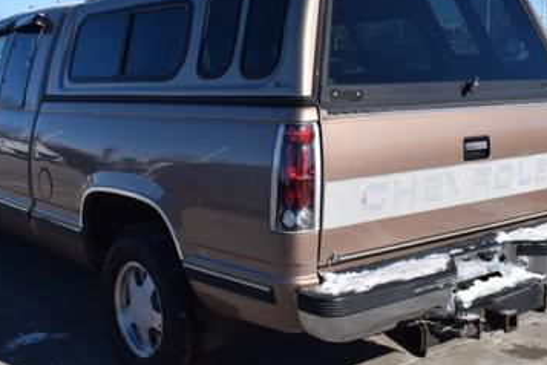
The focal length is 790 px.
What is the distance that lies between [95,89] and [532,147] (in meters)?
2.33

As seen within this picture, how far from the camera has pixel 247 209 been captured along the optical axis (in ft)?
10.4

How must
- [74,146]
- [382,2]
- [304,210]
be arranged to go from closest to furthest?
[304,210] → [382,2] → [74,146]

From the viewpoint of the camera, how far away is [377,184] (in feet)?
10.6

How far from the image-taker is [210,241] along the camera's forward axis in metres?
3.39

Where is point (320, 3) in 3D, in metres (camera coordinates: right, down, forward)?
(0.20, -0.74, 3.22)

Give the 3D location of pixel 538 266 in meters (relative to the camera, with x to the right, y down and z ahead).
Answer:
(1.27, 0.40, 3.85)

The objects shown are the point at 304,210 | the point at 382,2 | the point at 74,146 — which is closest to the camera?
the point at 304,210

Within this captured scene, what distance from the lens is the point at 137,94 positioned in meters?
3.94

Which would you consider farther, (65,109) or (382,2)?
(65,109)

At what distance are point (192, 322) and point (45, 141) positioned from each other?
1.65 metres

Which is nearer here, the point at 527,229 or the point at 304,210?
the point at 304,210

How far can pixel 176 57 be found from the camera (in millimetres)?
3807

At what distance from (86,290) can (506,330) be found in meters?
3.19

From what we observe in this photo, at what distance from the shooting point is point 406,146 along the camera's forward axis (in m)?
3.32

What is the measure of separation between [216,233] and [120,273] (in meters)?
0.99

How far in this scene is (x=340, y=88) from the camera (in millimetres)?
3170

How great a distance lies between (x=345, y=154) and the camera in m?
3.10

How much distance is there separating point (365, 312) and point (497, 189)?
3.54 feet

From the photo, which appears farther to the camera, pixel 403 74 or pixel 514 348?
pixel 514 348

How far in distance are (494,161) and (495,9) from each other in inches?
37.2

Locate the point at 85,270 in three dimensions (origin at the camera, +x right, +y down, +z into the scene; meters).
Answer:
(-1.51, 0.70, 6.34)

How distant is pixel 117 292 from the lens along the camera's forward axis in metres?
4.19
